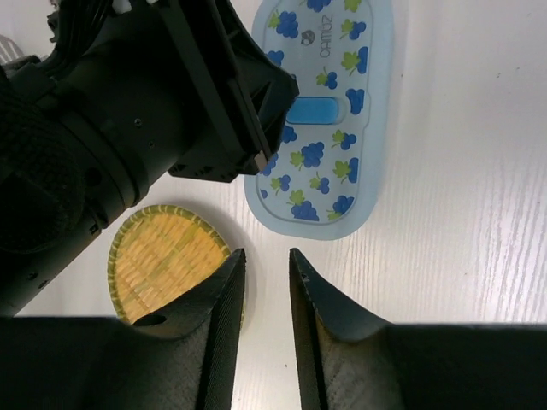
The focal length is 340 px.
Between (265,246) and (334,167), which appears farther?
(265,246)

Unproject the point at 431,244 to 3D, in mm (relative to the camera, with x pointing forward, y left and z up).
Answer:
(263, -124, -29)

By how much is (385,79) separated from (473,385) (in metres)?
0.22

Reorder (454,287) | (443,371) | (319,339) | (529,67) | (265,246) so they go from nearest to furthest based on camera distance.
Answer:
(443,371)
(319,339)
(529,67)
(454,287)
(265,246)

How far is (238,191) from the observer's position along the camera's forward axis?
32.5cm

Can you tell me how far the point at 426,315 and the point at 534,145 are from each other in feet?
0.49

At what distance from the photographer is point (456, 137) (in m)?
0.25

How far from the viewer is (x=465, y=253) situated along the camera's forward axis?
254mm

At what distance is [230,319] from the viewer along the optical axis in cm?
9.8

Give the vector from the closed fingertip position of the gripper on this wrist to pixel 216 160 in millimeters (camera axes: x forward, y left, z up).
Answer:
(11, 23, 43)

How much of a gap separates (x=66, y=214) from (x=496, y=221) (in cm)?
26.7

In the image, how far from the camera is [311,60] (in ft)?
0.76

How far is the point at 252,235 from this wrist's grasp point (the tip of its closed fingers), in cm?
17.7

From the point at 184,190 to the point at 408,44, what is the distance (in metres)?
0.24

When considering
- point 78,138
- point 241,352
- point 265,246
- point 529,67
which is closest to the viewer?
point 78,138

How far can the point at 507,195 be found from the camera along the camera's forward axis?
23.8 centimetres

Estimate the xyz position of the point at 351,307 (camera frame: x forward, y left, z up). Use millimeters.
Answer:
(84, -20, -25)

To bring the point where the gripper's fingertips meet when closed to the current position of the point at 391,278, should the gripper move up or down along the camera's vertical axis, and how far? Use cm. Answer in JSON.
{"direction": "down", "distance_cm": 3.8}

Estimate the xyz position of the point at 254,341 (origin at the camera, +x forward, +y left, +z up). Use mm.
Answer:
(340, 19, -136)

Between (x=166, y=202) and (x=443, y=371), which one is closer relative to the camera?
(x=443, y=371)

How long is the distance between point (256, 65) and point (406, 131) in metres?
0.14

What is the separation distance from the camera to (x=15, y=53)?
422mm

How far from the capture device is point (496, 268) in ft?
0.81

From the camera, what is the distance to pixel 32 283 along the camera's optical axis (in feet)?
0.33

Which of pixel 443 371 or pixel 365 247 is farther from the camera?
pixel 365 247

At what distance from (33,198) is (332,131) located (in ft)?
0.60

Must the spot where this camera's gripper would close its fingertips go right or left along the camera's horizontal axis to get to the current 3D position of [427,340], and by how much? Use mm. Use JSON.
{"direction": "right", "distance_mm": 19}
